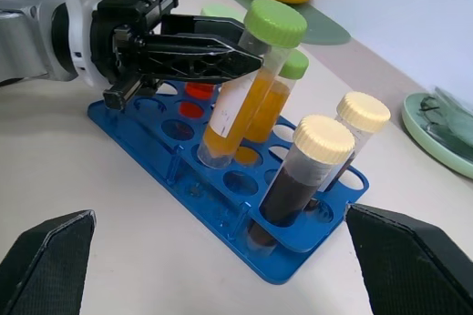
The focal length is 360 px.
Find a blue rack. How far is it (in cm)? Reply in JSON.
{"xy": [160, 138], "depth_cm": 28.8}
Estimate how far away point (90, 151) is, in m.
0.319
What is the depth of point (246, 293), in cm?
25.9
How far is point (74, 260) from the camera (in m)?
0.086
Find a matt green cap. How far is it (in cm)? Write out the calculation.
Position in the image: (276, 24)
Edge pixels: (249, 10), (303, 37)
Apparent span = sqrt((303 - 249)**2 + (37 - 10)**2) = 60 px
True span ~ 3.5 cm
Depth = focal length * true span / apparent span = 360 * 3.5 / 60 = 21.0 cm
